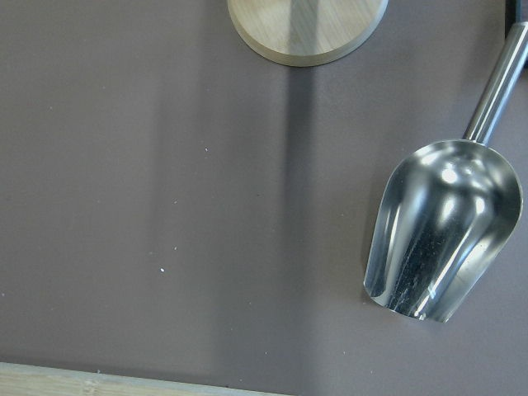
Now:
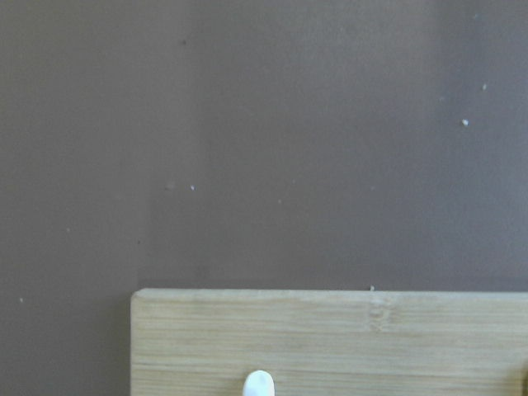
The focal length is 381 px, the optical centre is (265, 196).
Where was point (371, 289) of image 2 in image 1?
[98, 371]
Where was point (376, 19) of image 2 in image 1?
[119, 198]
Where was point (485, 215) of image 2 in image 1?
[168, 331]
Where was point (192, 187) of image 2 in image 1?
[3, 294]
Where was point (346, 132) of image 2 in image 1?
[94, 269]
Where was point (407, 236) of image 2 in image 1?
[123, 339]
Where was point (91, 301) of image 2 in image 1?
out of view
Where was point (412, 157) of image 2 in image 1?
[130, 289]
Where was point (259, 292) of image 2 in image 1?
[29, 368]
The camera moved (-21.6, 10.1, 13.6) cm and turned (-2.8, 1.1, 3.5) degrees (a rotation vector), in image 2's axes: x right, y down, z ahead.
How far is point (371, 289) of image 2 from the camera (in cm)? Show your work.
Match in image 1: (98, 371)
Lens distortion: small
Without the rotation = (98, 371) rotated by (2.8, -1.1, -3.5) degrees = (103, 360)
Parallax in x = 103 - 371 = -268 px
Pixels from centre = 103 - 265 = -162 px
Depth = (focal length × move right - pixels from centre × move ahead) / parallax = (381 × (-21.6) - (-162) × 13.6) / (-268) = (-8229.6 - (-2203.2)) / (-268) = -6026.4 / (-268) = 22.5 cm
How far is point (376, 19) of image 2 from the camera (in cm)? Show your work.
Match in image 1: (119, 198)
Lens distortion: small
Without the rotation = (119, 198) rotated by (2.8, -1.1, -3.5) degrees = (110, 189)
Parallax in x = 110 - 376 = -266 px
Pixels from centre = 110 - 265 = -155 px
Depth = (focal length × move right - pixels from centre × move ahead) / parallax = (381 × (-21.6) - (-155) × 13.6) / (-266) = (-8229.6 - (-2108)) / (-266) = -6121.6 / (-266) = 23.0 cm
